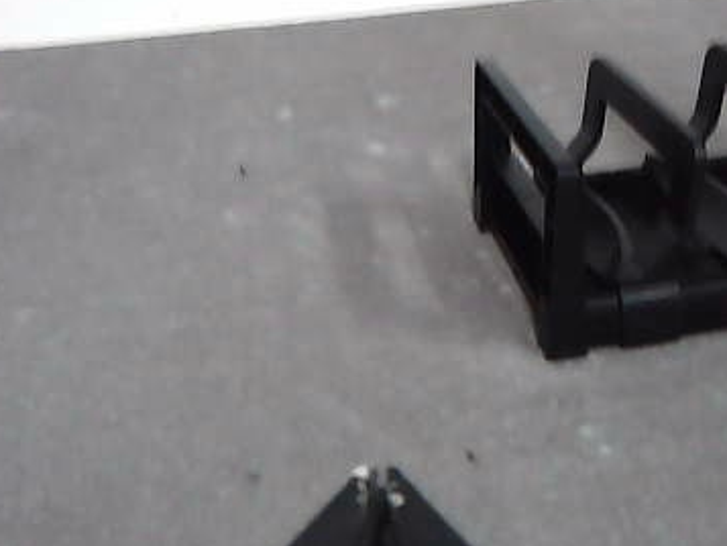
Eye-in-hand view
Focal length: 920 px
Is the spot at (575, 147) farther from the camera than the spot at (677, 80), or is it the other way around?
The spot at (677, 80)

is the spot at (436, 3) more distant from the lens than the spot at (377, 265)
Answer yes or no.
Yes

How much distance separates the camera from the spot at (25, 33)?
75.0 centimeters

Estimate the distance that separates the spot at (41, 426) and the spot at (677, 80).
45.0 centimeters

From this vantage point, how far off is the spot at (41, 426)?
33.7 centimeters

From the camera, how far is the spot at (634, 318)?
35.1 centimeters

